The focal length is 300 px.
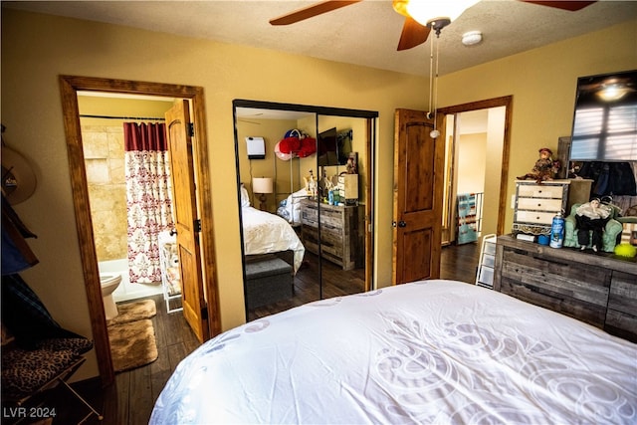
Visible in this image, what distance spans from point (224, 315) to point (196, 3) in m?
2.22

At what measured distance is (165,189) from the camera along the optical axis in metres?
3.64

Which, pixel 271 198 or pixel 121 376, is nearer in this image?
pixel 121 376

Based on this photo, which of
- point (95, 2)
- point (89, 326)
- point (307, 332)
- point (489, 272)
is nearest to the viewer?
point (307, 332)

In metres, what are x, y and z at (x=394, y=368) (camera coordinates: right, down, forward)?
(0.27, 0.56, 1.09)

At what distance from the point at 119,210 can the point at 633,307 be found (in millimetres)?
4712

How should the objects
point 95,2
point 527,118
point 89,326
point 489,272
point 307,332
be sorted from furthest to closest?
point 489,272 > point 527,118 > point 89,326 > point 95,2 > point 307,332

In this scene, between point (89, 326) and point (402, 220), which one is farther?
point (402, 220)

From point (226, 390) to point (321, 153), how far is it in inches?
96.4

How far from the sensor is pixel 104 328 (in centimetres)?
213

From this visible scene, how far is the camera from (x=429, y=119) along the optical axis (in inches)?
129

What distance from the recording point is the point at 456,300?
1593mm

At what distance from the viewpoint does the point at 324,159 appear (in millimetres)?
3174

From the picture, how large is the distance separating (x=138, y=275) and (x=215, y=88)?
2.53 meters

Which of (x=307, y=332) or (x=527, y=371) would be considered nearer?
(x=527, y=371)

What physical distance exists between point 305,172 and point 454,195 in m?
3.51

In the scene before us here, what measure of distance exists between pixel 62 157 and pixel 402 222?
9.28 feet

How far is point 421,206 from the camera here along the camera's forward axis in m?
3.32

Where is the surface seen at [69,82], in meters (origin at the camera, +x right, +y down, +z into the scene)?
(-1.55, -0.81, 1.88)

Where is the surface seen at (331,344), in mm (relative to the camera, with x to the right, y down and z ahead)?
(54, 536, 1226)

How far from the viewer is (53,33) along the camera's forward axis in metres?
1.83

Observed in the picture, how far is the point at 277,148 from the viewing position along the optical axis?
2.90 metres

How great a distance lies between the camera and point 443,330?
132 centimetres
